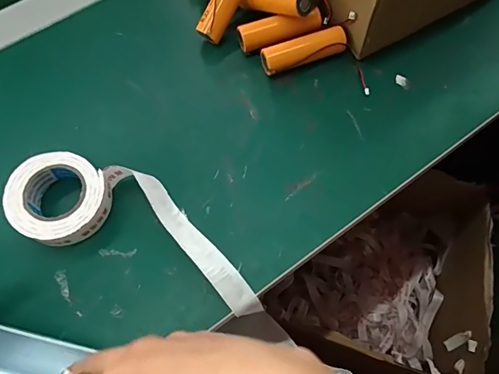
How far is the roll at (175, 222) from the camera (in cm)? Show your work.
Endpoints: (1, 202), (259, 300)
True size ≈ 19.7 cm
Apparent size = √((259 − 1)² + (300 − 202)²) = 276 px
Focal length ≈ 410 px
Distance from the camera = focal length × true size ÷ apparent size = 410 × 19.7 ÷ 276 = 29.3 cm
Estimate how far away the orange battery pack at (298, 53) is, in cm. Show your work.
Endpoints: (261, 63), (346, 36)
True size ≈ 7.6 cm
Apparent size = √((346 − 261)² + (63 − 36)²) = 89 px
Distance from the camera = focal length × true size ÷ apparent size = 410 × 7.6 ÷ 89 = 35.0 cm
